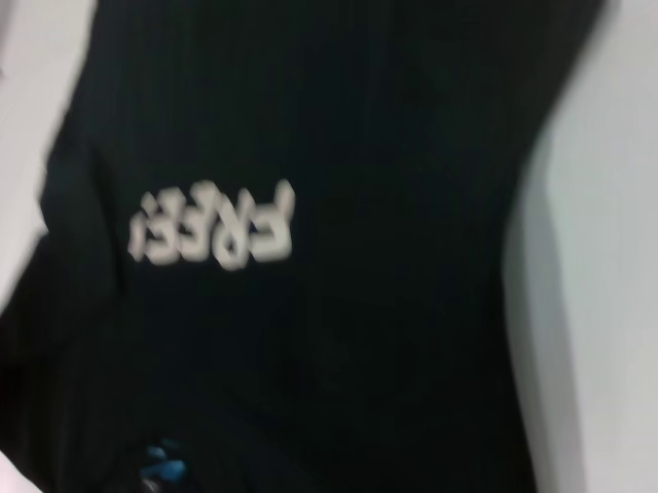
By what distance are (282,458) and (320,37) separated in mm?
262

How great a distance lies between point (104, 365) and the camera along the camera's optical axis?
0.470 meters

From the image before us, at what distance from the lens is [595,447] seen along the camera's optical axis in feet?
0.789

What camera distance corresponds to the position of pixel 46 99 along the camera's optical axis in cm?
67.9

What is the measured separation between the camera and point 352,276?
1.109 ft

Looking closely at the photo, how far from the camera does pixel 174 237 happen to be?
1.496 feet

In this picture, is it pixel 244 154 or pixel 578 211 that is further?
pixel 244 154

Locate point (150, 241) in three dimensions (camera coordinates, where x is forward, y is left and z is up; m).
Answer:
(0.474, 0.140, 0.005)

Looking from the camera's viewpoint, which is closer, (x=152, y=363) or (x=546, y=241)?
(x=546, y=241)

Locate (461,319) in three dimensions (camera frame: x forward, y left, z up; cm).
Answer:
(28.9, -5.8, -3.3)

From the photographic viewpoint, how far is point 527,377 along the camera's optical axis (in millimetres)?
264

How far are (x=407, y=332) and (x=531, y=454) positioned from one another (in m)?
0.079

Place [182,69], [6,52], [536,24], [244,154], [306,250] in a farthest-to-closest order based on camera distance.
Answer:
[6,52], [182,69], [244,154], [306,250], [536,24]

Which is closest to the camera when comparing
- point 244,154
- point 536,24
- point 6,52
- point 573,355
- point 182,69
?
point 573,355

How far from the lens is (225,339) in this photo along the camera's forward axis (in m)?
0.392

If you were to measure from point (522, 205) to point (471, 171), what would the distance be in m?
0.034

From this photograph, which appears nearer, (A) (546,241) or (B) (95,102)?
(A) (546,241)

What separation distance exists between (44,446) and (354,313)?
12.15 inches

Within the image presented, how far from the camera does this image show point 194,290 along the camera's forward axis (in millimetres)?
425

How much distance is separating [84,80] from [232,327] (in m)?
0.367

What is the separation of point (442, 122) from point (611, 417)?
0.535ft

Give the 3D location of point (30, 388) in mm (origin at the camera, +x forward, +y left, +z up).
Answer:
(526, 255, -118)

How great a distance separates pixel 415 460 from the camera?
287 mm
